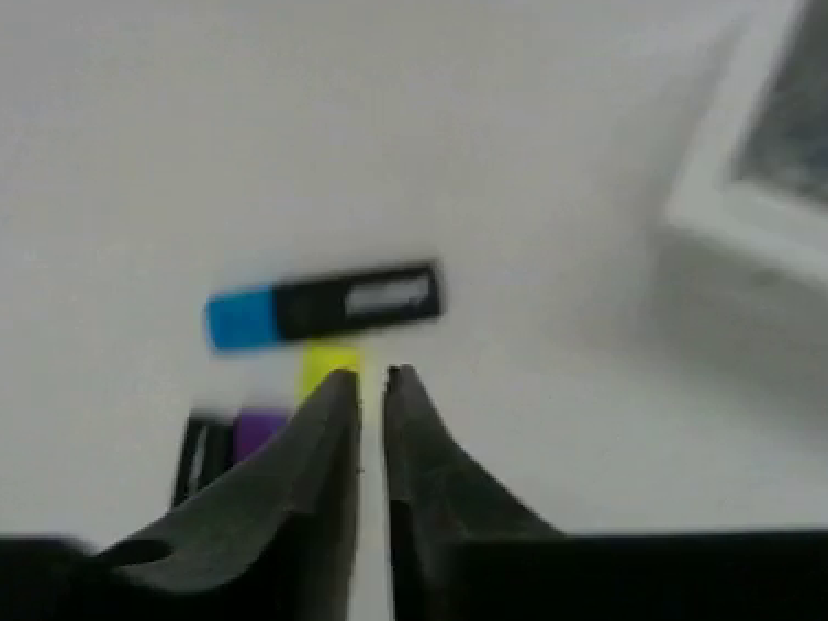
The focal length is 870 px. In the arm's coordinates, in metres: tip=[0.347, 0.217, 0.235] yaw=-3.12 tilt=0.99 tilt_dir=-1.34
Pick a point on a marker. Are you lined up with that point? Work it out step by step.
Marker: at (372, 299)
Going straight down, the gripper lands at: (549, 362)
Offset right in the image ≈ -0.068 m
Offset up in the image ≈ 0.025 m
Image right, in the arm's axes = (cos(yaw), sin(yaw)) = (cos(-3.12), sin(-3.12)) = (-1.000, -0.022)
Image up, in the arm's axes = (-sin(yaw), cos(yaw)) = (0.022, -1.000)
Move = offset right × image right + offset up × image up = -0.068 × (-1.000, -0.022) + 0.025 × (0.022, -1.000) = (0.069, -0.024) m
New position = tip + move = (0.347, 0.217) + (0.069, -0.024) = (0.416, 0.193) m
Length of the move = √(0.069² + (-0.024)²) = 0.073 m
Lined up (within 0.02 m)? 0.073 ≥ 0.02, so no
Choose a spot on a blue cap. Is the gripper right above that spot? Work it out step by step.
Blue cap: at (240, 317)
Going straight down, the gripper lands at: (549, 362)
Offset right in the image ≈ -0.128 m
Offset up in the image ≈ 0.020 m
Image right, in the arm's axes = (cos(yaw), sin(yaw)) = (cos(-3.12), sin(-3.12)) = (-1.000, -0.022)
Image up, in the arm's axes = (-sin(yaw), cos(yaw)) = (0.022, -1.000)
Move = offset right × image right + offset up × image up = -0.128 × (-1.000, -0.022) + 0.020 × (0.022, -1.000) = (0.128, -0.017) m
New position = tip + move = (0.347, 0.217) + (0.128, -0.017) = (0.475, 0.200) m
Length of the move = √(0.128² + (-0.017)²) = 0.129 m
Lined up (within 0.02 m)? 0.129 ≥ 0.02, so no
